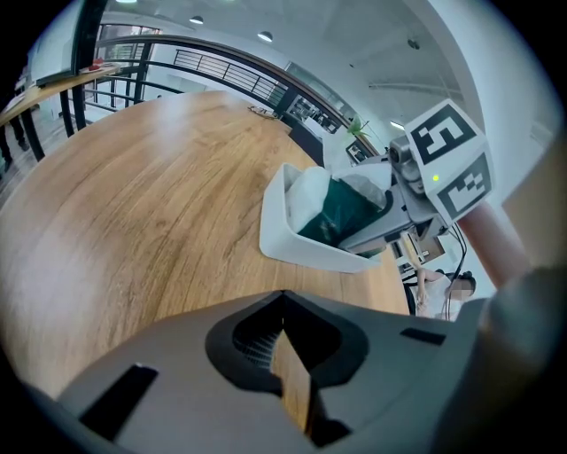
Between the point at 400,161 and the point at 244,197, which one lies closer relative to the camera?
the point at 400,161

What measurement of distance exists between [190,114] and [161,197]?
25.2 cm

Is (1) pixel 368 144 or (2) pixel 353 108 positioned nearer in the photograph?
(1) pixel 368 144

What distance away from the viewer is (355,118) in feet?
1.099

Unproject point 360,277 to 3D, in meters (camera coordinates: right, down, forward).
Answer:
(0.163, 0.111, 0.251)

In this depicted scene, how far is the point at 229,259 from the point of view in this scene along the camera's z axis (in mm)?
131

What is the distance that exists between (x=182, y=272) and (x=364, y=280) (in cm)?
32.0

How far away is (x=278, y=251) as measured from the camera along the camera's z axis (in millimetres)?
144

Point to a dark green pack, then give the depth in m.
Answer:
[341,213], 0.130 m

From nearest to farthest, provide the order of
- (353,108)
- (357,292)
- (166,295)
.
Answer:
1. (166,295)
2. (357,292)
3. (353,108)

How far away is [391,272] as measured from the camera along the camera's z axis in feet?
1.243

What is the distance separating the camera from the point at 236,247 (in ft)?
0.468

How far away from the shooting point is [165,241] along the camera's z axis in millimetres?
101

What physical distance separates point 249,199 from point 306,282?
0.141 metres

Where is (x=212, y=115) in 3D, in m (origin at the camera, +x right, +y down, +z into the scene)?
(-0.178, -0.277, 0.255)

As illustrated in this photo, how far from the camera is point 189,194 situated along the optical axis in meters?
0.138

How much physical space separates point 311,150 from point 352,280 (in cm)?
45.2

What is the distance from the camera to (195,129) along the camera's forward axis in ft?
0.646
